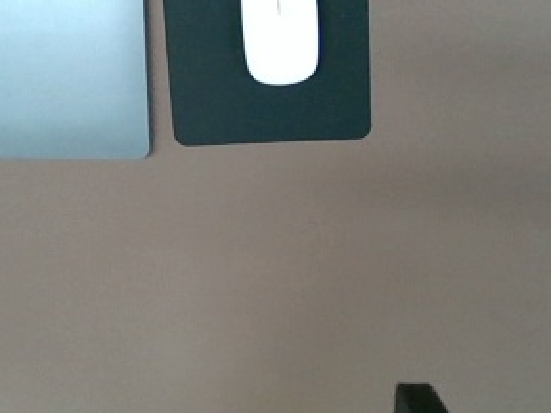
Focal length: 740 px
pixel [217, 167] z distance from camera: 63 cm
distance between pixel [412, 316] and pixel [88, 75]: 35 cm
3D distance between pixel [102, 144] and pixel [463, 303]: 34 cm
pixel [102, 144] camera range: 62 cm
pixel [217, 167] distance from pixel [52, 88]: 15 cm
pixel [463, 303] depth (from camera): 67 cm
